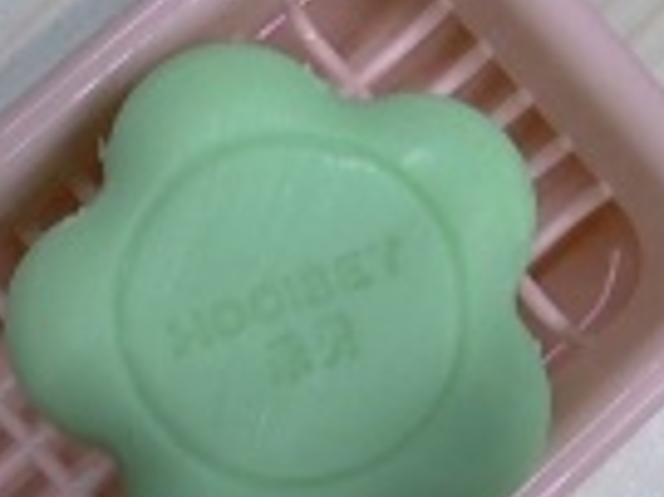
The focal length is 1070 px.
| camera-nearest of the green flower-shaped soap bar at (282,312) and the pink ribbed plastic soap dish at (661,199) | The green flower-shaped soap bar |
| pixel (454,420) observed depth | 11.8 cm |
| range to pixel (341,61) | 16.9 cm |
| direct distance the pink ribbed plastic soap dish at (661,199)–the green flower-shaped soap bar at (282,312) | 6.1 cm |
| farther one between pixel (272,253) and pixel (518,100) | Pixel (518,100) |
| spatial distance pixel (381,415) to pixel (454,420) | 0.8 cm |
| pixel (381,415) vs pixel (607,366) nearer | Pixel (381,415) |
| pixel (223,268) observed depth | 11.7 cm |
